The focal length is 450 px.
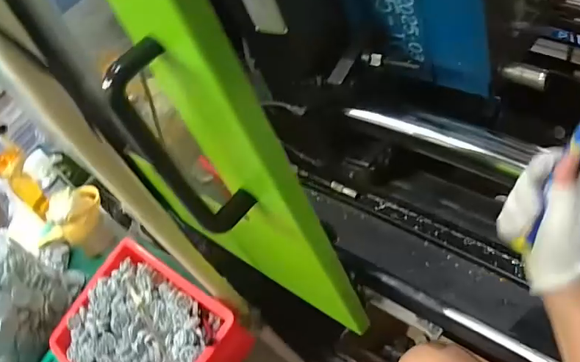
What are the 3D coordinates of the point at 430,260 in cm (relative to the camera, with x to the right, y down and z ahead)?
(20.1, 11.2, 62.2)

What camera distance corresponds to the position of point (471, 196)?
63.0cm

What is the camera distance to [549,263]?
12.37 inches

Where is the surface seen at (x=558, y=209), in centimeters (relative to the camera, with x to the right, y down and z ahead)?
(20.6, 1.6, 30.7)

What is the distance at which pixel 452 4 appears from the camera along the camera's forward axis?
0.495m

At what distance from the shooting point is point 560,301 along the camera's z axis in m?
0.308

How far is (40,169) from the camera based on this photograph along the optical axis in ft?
3.070

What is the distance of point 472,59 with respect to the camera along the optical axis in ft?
1.766

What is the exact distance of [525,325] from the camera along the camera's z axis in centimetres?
50.1

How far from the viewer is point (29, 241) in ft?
3.291

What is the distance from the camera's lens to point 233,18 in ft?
1.984

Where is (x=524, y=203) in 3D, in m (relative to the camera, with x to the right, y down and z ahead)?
(0.192, 0.014, 0.338)
